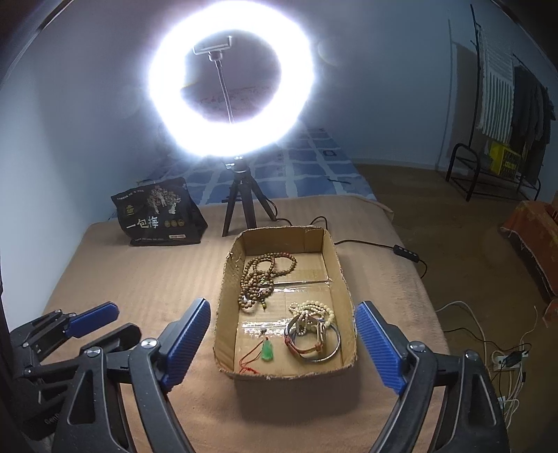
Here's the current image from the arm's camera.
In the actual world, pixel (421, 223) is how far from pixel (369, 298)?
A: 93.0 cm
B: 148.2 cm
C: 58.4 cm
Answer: A
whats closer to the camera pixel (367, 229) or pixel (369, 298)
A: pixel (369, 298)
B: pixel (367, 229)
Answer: A
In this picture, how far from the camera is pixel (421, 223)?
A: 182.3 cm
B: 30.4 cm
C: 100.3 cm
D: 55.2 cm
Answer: C
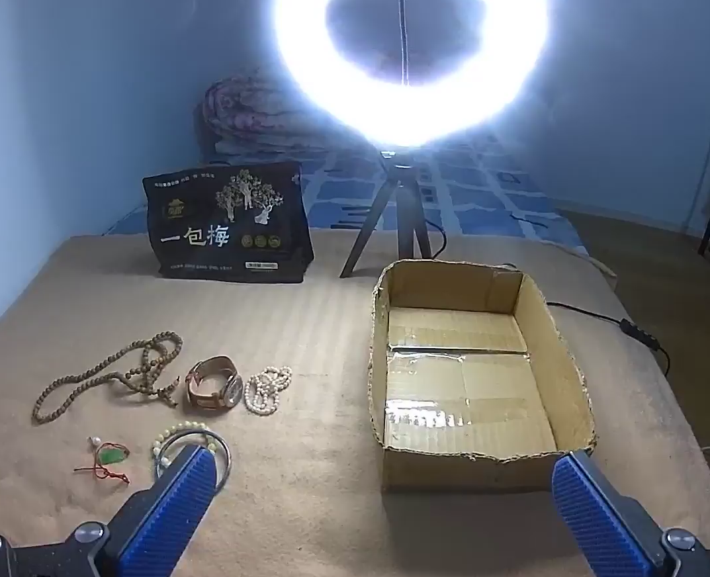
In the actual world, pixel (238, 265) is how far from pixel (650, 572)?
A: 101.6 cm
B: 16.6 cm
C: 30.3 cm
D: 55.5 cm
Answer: D
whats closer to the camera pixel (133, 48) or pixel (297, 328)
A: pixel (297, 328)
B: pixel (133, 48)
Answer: A
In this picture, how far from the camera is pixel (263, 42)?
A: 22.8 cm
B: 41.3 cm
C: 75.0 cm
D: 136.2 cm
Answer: D
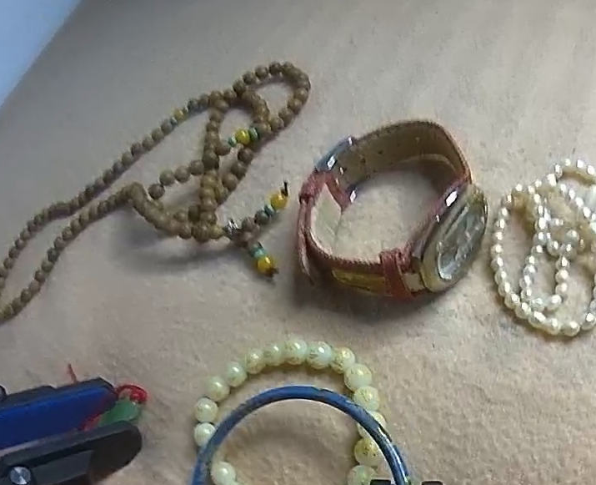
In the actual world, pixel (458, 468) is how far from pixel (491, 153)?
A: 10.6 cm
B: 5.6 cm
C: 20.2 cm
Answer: A
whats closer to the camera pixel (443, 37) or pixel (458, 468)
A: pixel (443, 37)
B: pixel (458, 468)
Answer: B
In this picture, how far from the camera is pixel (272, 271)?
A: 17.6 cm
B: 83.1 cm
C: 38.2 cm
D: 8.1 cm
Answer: A
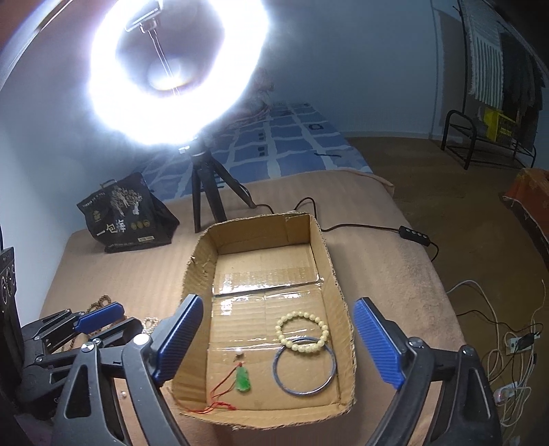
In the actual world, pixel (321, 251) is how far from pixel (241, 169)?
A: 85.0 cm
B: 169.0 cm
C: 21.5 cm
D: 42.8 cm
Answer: D
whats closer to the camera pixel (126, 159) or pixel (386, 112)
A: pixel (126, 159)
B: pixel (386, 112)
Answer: A
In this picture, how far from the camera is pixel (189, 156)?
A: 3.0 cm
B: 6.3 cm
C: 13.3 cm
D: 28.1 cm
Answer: D
